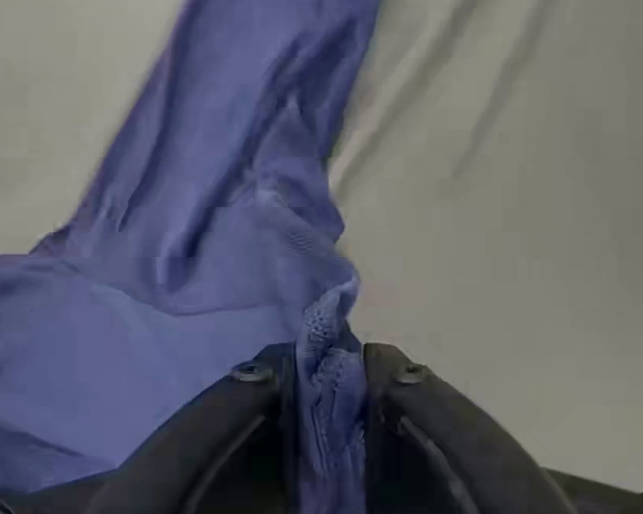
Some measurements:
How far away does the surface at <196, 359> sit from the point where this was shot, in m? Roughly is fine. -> 0.23 m
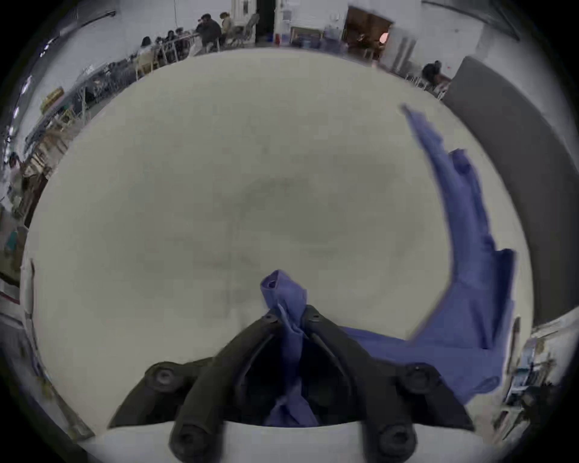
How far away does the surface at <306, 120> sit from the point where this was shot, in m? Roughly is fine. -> 0.22 m
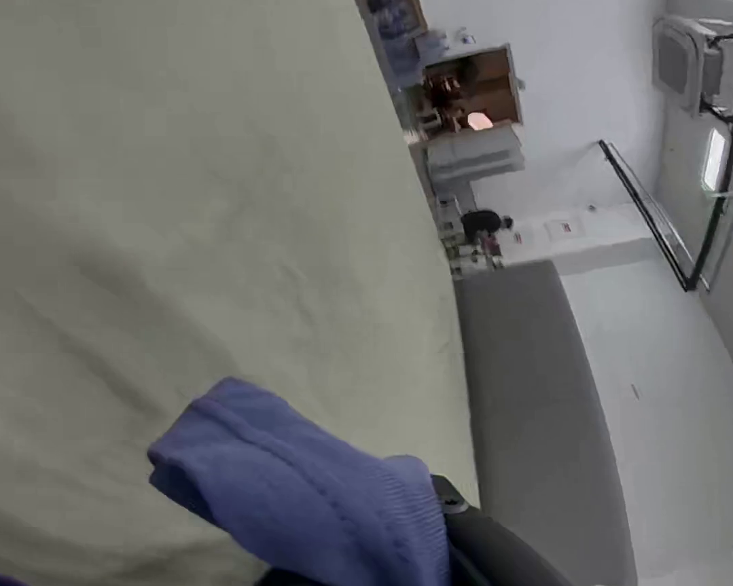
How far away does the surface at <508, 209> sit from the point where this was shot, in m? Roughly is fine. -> 8.39 m
